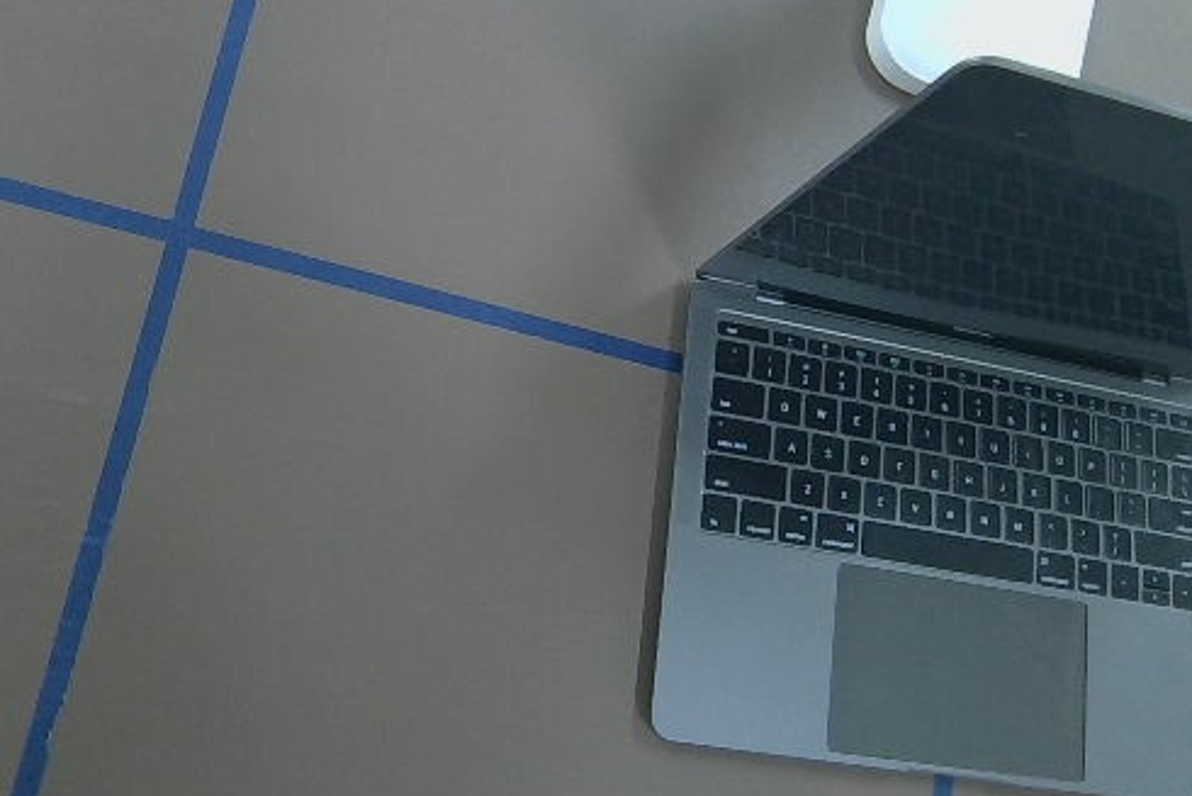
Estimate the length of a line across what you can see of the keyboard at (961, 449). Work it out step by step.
Real size: about 10.5 cm
Opposite edges: (941, 571), (975, 367)
Size in the image = sqrt((975 - 941)^2 + (571 - 367)^2) = 207 px
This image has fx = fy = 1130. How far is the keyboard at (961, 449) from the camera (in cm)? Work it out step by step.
Distance from the camera = focal length * real size / size in the image = 1130 * 10.5 / 207 = 57.3 cm
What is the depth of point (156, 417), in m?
0.485
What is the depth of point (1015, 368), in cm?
57.7
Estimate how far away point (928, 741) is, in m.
0.527
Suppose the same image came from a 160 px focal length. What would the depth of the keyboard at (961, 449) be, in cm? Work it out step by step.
Distance from the camera = focal length * real size / size in the image = 160 * 10.5 / 207 = 8.1 cm
